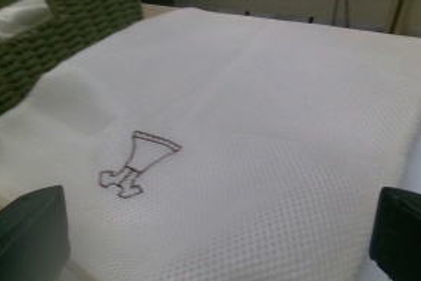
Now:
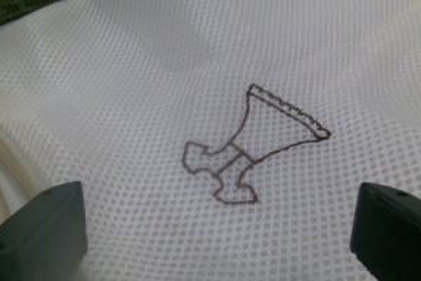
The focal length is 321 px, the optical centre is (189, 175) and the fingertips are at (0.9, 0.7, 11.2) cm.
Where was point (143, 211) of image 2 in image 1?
[80, 213]
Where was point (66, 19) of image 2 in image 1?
[18, 120]
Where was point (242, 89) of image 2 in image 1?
[129, 135]
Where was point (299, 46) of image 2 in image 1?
[161, 103]
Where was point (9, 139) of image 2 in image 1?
out of view
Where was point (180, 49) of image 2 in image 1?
[91, 121]
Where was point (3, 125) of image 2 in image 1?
out of view
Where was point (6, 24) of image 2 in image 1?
out of view
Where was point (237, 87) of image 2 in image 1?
[126, 135]
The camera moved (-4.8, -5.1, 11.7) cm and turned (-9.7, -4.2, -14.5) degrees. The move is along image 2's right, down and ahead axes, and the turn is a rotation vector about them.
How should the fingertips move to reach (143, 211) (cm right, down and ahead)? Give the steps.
Match in image 1: (80, 213)
Lens distortion: small
With the camera's turn undone = (80, 213) rotated by (9.7, 4.2, 14.5) degrees = (106, 134)
Shift in y = 134 - 211 = -77 px
Pixels from centre = 134 - 175 = -41 px
Depth = (focal length * move down - pixels from centre * move ahead) / shift = (321 * (-5.1) - (-41) * 11.7) / (-77) = (-1637.1 - (-479.7)) / (-77) = -1157.4 / (-77) = 15.0 cm
Right of the camera = (x - centre x) * depth / focal length = (143 - 189) * 15.0 / 321 = -2.1 cm
Down from the camera = (y - centre y) * depth / focal length = (211 - 175) * 15.0 / 321 = 1.7 cm
Offset = (right, down, depth) - fingertips = (-2.1, 1.7, 15.0) - (0.9, 0.7, 11.2) = (-3.0, 1.0, 3.8) cm
Between the fingers? no
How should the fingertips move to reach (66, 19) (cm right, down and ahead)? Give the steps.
Match in image 1: (18, 120)
Lens distortion: small
With the camera's turn undone = (18, 120) rotated by (9.7, 4.2, 14.5) degrees = (65, 25)
Shift in y = 25 - 19 = 6 px, too small to triangulate
Depth by eye: about 23.1 cm
Right of the camera: about -8.9 cm
Down from the camera: about -11.4 cm
Offset = (right, down, depth) - fingertips = (-8.9, -11.4, 23.1) - (0.9, 0.7, 11.2) = (-9.8, -12.1, 11.9) cm
Between the fingers? no
